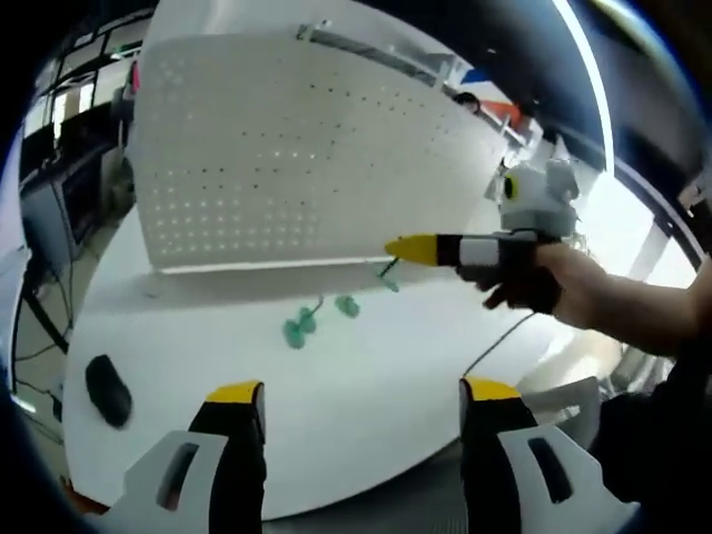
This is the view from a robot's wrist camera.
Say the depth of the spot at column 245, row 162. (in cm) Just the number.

26.9

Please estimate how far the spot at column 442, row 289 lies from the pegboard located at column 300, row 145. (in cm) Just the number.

40.9

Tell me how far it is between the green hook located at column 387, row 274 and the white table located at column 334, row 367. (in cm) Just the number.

24.8

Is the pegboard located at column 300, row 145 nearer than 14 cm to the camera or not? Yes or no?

No.

